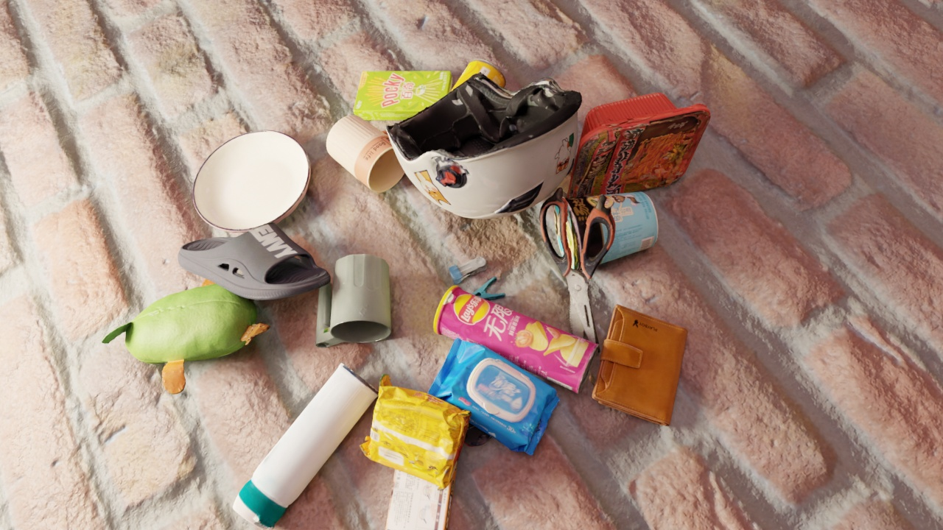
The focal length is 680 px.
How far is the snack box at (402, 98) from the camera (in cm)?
112.6
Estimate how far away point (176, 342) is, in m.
0.92
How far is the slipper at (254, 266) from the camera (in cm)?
96.3
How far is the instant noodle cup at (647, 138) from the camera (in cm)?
93.1
